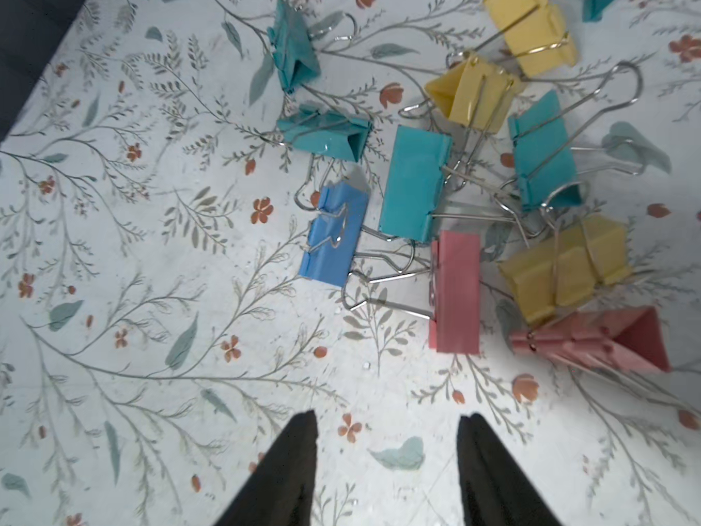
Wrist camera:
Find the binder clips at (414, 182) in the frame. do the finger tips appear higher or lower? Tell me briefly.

In the frame, the finger tips appear lower than the binder clips at (414, 182).

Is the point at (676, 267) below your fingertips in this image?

No.

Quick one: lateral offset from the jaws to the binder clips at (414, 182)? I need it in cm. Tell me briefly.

That's 1.0 cm to the right.

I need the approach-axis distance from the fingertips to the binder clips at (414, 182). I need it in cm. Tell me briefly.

About 10.5 cm along the axis.

